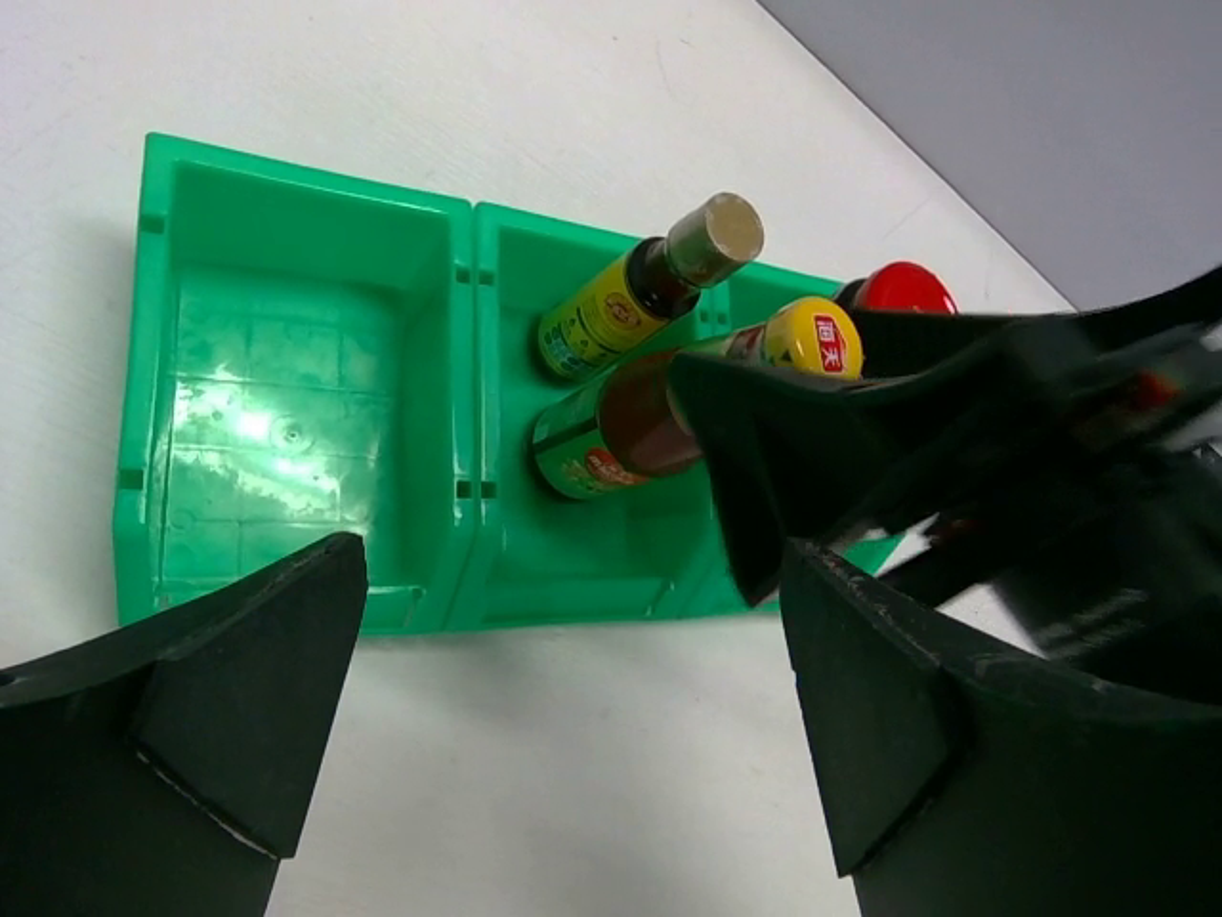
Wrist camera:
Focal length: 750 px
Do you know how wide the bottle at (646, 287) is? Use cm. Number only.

3.3

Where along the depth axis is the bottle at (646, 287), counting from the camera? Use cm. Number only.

30.8

